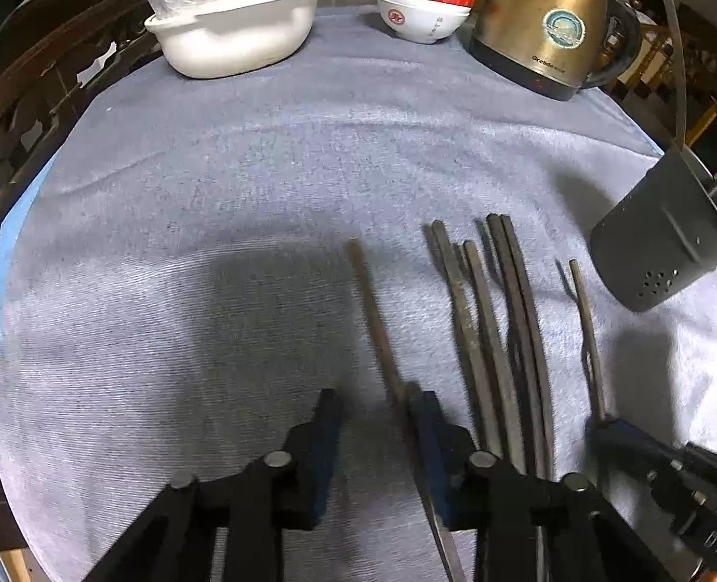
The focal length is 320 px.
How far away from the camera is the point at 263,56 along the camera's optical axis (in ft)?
0.764

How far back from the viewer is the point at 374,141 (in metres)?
0.198

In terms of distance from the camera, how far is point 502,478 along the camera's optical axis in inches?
2.53

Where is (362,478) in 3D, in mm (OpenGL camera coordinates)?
(1, -75, -113)

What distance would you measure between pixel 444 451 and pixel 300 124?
21.5 centimetres

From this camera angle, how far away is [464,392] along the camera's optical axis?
0.131m

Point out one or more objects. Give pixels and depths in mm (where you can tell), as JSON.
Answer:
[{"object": "grey perforated utensil holder", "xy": [661, 243]}, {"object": "grey-blue cloth-covered table", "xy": [271, 181], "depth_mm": 175}]

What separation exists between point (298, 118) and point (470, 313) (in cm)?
17.9

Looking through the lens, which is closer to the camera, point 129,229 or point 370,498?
point 370,498

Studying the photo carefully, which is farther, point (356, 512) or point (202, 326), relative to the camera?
point (202, 326)

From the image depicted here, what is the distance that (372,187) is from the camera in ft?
0.583

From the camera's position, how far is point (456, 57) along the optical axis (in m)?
0.299

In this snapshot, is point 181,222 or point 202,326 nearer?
point 202,326

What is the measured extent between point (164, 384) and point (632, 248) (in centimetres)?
26.3

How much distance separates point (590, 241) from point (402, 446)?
0.611 ft

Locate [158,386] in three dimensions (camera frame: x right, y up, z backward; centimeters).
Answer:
(-9.2, -4.1, -12.1)

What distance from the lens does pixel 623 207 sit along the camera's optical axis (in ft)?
0.478

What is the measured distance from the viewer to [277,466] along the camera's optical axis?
0.074m
